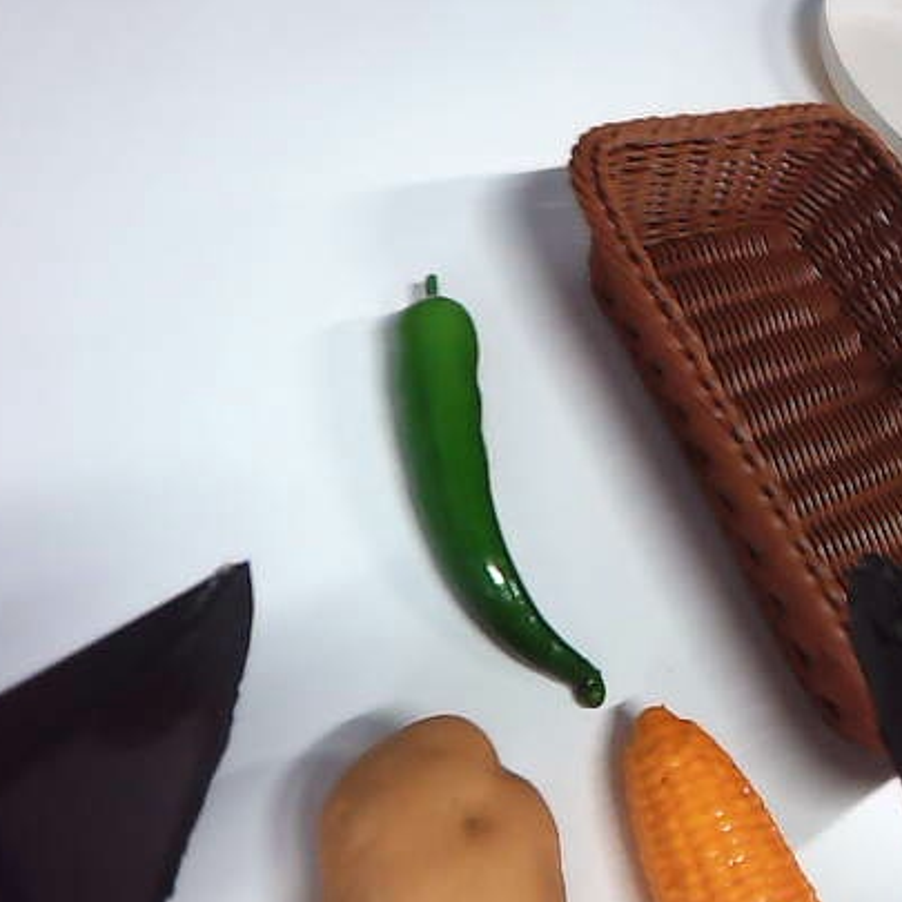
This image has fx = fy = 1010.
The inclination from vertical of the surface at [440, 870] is 79 deg.
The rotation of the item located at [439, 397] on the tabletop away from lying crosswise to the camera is 67 deg.
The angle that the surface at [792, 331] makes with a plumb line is 89 deg.
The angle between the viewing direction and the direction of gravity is 32 deg.
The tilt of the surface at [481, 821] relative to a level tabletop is 17 deg.
